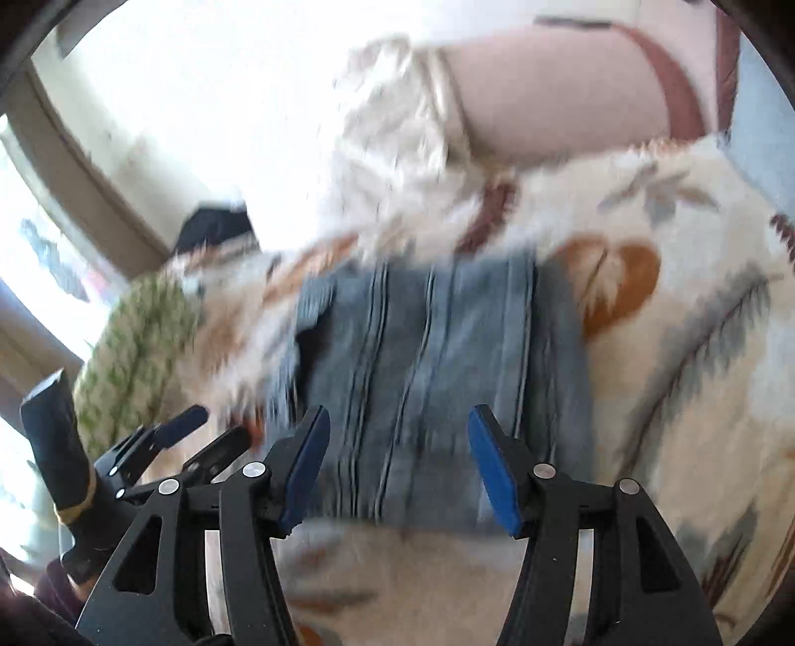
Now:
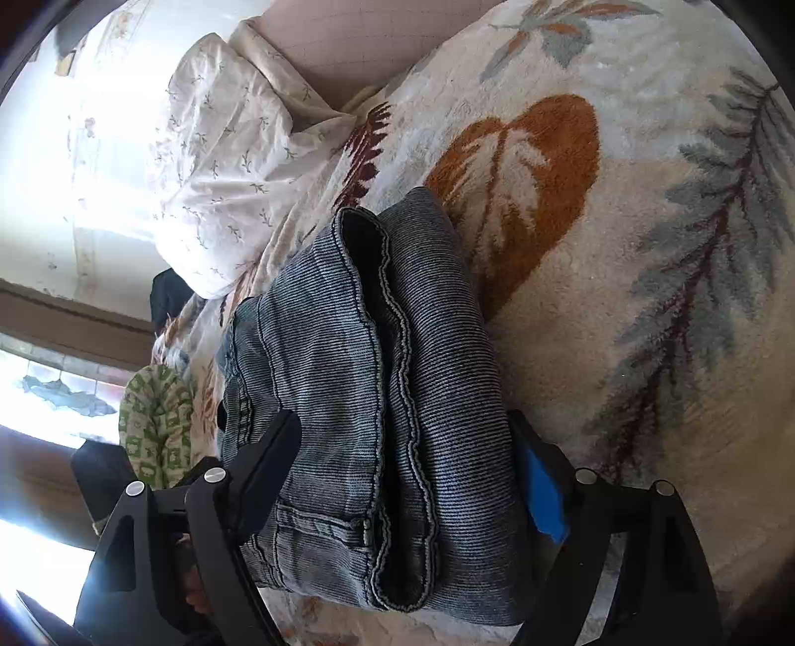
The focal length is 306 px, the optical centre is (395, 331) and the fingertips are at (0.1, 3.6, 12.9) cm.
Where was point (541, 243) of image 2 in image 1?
[614, 319]
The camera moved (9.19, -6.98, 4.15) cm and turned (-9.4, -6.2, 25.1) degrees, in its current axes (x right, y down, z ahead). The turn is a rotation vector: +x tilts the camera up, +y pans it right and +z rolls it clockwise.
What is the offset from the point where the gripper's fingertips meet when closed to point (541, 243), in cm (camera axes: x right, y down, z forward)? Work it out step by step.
In image 1: (614, 319)
Lens distortion: too large to triangulate
Depth by eye ≈ 11.1 cm
Right of the camera ≈ 6.0 cm
Down from the camera ≈ -3.6 cm
From the fingertips = (right, down, depth) − fingertips = (6.0, -3.6, 11.1) − (0.1, 3.6, 12.9) = (5.9, -7.2, -1.8) cm
Between the fingers? no
